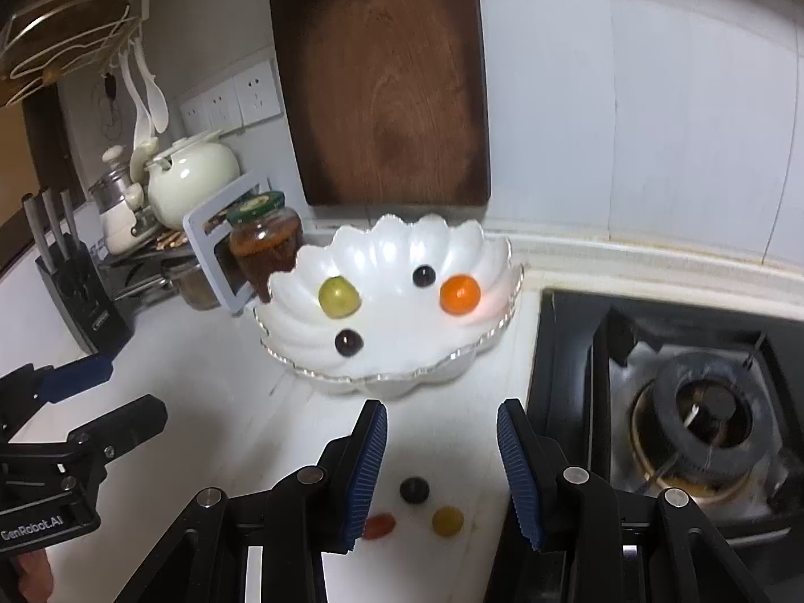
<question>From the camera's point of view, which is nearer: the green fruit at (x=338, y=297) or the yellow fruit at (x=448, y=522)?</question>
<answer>The yellow fruit is nearer.</answer>
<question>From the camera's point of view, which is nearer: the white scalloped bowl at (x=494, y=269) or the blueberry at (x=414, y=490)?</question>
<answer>The blueberry is nearer.</answer>
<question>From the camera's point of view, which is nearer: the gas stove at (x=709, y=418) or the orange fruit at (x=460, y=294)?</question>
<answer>The gas stove is nearer.</answer>
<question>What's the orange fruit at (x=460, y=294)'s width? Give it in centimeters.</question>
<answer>The orange fruit at (x=460, y=294): about 4.5cm.</answer>
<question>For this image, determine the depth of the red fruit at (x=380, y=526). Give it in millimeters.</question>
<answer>216mm, roughly.</answer>
